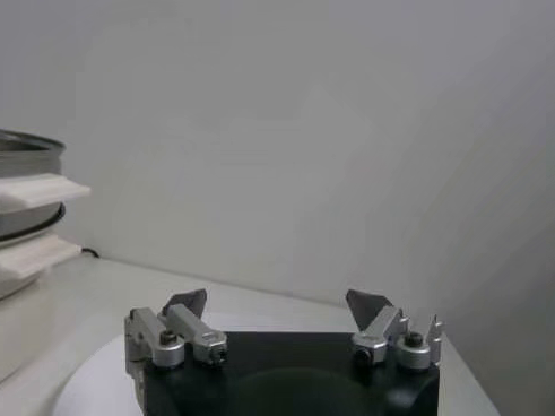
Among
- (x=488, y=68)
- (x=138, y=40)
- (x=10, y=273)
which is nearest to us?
(x=10, y=273)

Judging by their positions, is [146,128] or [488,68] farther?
[146,128]

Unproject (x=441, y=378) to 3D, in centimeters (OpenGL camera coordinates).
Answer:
(20.4, -21.2, -46.8)

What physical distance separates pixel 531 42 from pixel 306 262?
437 mm

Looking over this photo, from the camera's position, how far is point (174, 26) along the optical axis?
1.874ft

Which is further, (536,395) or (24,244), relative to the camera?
(536,395)

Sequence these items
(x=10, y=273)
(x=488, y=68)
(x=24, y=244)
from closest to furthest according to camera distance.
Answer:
(x=10, y=273), (x=24, y=244), (x=488, y=68)

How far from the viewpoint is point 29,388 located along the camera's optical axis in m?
0.34

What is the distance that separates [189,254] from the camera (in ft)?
2.07

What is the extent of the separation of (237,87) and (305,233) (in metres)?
0.25

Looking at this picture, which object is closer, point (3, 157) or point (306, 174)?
point (3, 157)

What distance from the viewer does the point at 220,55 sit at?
1.869 ft

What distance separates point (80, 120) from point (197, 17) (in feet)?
0.86

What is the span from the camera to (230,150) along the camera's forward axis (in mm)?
591

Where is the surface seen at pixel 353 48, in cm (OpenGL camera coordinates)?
(10.8, 22.9, -53.4)

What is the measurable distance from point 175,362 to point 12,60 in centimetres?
70.3

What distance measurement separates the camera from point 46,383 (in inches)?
13.71

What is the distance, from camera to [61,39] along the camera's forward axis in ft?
1.95

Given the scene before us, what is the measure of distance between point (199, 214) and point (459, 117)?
0.42 m

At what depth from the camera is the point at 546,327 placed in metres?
0.58

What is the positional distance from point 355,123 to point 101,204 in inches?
17.56

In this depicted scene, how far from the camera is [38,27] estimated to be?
0.60 m

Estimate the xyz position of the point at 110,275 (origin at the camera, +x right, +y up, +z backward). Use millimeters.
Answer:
(-274, -110, -591)
